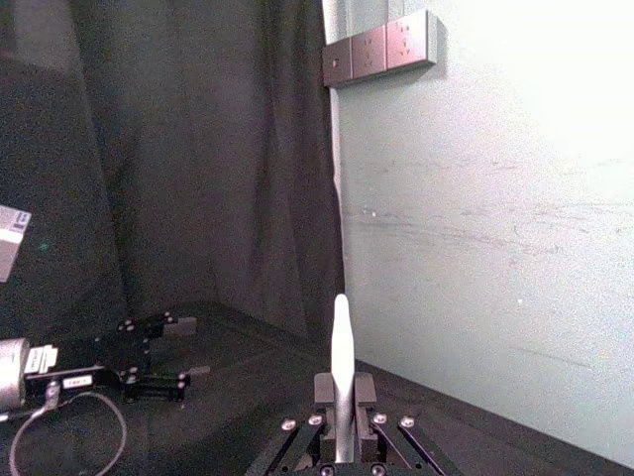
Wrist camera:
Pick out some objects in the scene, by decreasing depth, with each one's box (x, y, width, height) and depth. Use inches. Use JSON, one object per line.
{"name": "power outlet panel", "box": [322, 38, 31, 48], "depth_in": 34.0}
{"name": "black curtain", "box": [28, 0, 315, 342], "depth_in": 33.1}
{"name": "power outlet panel", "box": [352, 25, 34, 54], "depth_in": 31.5}
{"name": "black curtain", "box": [0, 0, 126, 343], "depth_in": 29.2}
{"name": "power outlet panel", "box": [386, 10, 51, 59], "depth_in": 28.7}

